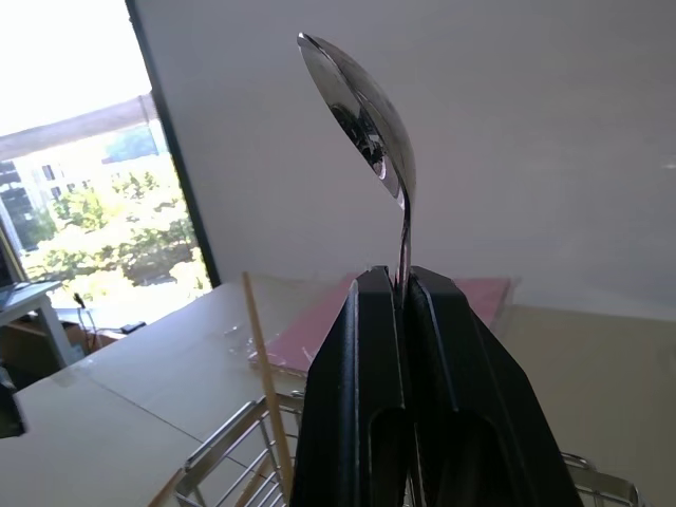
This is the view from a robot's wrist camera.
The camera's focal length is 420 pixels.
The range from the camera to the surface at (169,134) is 994 mm.
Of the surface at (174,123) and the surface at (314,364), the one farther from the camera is the surface at (174,123).
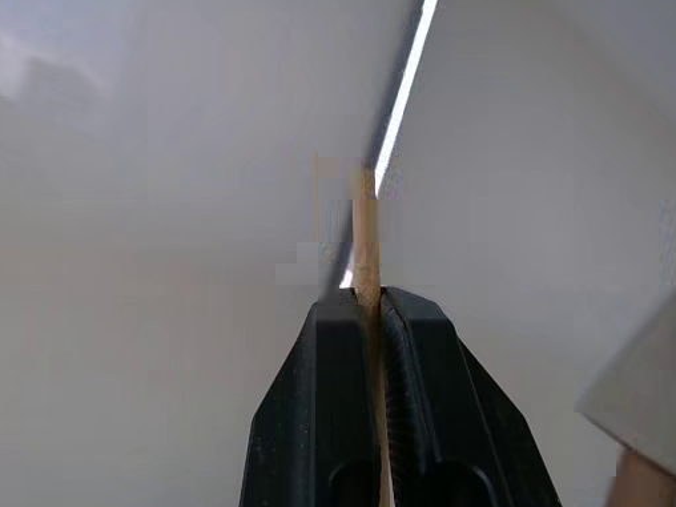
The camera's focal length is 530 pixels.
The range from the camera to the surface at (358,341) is 74 mm.
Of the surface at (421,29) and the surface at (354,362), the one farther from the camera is the surface at (421,29).
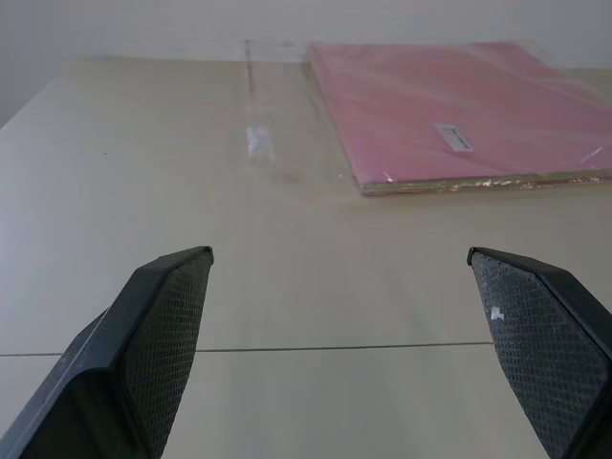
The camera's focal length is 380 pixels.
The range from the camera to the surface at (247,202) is 284 mm.
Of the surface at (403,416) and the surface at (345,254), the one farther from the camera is the surface at (345,254).
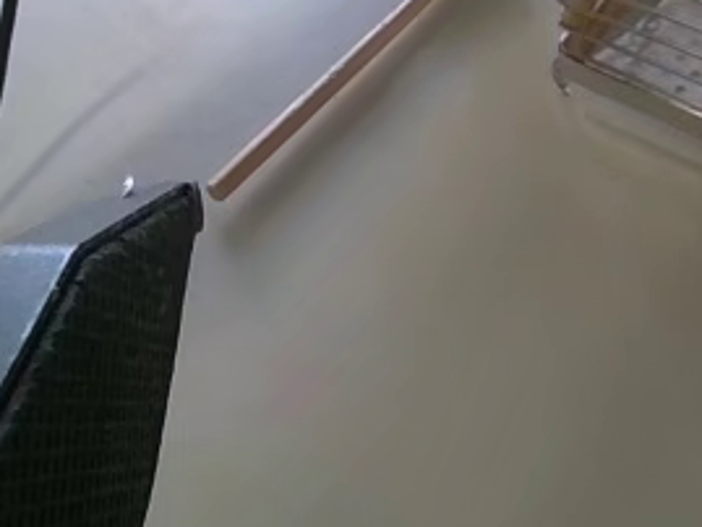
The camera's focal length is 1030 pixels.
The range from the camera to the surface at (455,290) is 313 mm.
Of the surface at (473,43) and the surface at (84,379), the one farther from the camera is the surface at (473,43).
